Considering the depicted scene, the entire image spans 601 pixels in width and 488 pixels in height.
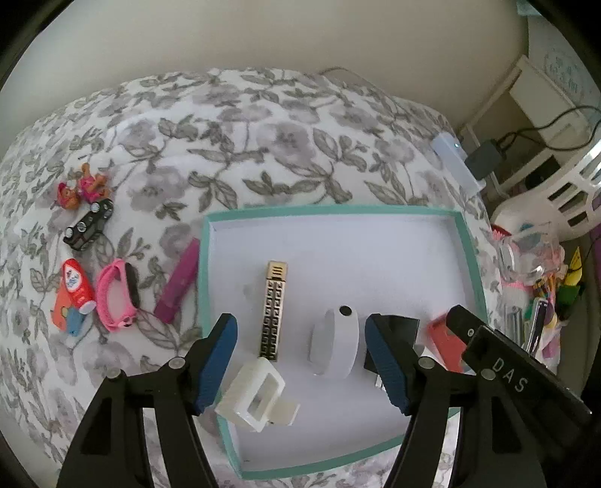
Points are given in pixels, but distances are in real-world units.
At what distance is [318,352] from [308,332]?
0.02m

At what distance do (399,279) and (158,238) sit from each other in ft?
0.80

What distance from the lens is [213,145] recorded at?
0.24m

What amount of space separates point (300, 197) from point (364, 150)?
0.12 metres

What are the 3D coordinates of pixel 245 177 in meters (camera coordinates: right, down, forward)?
(-0.056, -0.084, 0.227)

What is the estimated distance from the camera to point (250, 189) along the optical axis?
8.84 inches

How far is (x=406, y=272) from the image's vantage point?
224 millimetres

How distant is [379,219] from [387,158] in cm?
10.7

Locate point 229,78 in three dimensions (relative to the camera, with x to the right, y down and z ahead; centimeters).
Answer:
(-11.5, -29.7, 28.3)

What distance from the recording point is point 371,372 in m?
0.19

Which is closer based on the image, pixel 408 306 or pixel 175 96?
pixel 408 306

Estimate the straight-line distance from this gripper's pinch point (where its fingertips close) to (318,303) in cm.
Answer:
7.2

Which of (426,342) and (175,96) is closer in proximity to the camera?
(426,342)

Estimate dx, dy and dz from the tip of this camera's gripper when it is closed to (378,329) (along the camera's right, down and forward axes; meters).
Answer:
(0.036, -0.003, -0.035)

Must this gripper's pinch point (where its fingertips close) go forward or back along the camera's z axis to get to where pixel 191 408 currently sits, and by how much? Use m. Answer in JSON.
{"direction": "back", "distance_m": 0.072}

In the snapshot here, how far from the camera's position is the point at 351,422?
0.559 ft

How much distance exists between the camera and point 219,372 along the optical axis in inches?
3.28

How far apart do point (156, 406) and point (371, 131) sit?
361 millimetres

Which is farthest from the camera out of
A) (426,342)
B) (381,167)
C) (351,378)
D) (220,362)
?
(381,167)

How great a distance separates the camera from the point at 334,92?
305 millimetres

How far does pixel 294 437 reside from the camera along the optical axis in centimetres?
16.0

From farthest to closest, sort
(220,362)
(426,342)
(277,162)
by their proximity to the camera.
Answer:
(277,162), (426,342), (220,362)

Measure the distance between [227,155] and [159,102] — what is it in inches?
7.59

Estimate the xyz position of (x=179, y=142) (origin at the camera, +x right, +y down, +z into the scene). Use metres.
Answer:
(-0.147, -0.142, 0.230)

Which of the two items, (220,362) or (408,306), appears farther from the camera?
(408,306)

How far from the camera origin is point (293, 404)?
145mm

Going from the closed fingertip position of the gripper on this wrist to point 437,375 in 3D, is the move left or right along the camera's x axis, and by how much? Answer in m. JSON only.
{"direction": "right", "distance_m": 0.049}
